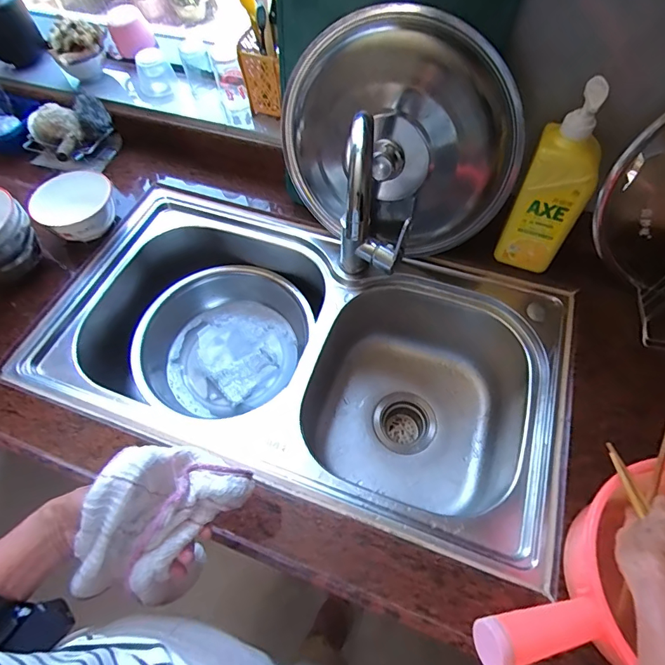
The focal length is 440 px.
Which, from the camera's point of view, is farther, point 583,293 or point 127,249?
point 127,249

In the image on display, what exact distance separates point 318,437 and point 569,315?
44.1 centimetres

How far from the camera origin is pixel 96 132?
81.5 cm

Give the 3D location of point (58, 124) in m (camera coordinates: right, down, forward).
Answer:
(-0.522, -0.397, 0.811)

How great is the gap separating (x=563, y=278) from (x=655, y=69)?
0.969ft

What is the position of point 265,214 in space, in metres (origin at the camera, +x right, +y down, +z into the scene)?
(-0.124, -0.219, 0.798)

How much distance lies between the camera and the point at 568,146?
1.714 ft

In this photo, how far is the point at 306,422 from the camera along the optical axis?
69.5cm

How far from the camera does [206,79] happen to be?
2.763ft

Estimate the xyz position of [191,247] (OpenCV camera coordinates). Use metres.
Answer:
(-0.276, -0.166, 0.844)

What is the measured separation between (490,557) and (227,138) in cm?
78.0

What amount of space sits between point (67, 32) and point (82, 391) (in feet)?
2.193

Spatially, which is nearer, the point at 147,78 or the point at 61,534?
the point at 61,534

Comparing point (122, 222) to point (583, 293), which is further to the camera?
point (122, 222)

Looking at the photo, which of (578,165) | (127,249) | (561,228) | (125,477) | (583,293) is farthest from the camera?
(127,249)

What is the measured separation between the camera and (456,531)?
0.543 meters

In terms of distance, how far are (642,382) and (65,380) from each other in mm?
819

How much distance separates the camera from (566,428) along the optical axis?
22.53 inches

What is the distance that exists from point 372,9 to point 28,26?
0.791 meters

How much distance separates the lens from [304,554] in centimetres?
50.8

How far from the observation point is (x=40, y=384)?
639mm

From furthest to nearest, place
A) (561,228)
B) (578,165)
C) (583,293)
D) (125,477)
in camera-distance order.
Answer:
1. (583,293)
2. (561,228)
3. (578,165)
4. (125,477)

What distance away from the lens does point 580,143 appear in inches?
20.31
